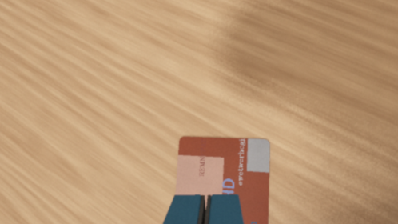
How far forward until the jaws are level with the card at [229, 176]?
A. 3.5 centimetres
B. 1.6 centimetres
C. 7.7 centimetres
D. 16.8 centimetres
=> C
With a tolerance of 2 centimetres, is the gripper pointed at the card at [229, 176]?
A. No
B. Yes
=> A
